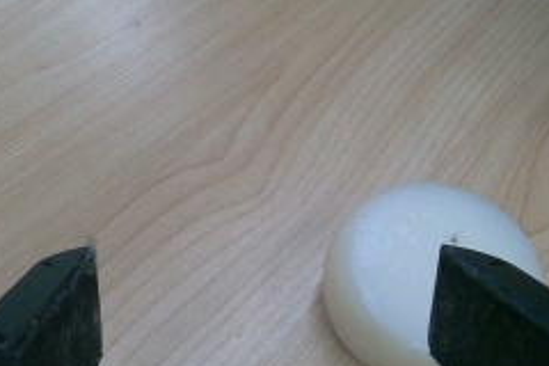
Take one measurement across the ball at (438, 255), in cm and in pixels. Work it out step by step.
True span ~ 6.7 cm
Opposite edges: (354, 356), (484, 200)
Apparent span = sqrt((484 - 354)**2 + (356 - 200)**2) = 203 px
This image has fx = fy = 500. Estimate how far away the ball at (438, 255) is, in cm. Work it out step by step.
Distance = focal length * true span / apparent span = 500 * 6.7 / 203 = 16.5 cm
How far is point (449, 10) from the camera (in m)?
0.261
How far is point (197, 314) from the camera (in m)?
0.185
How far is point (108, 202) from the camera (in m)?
0.211
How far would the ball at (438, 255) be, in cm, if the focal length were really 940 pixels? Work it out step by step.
Distance = focal length * true span / apparent span = 940 * 6.7 / 203 = 31.0 cm
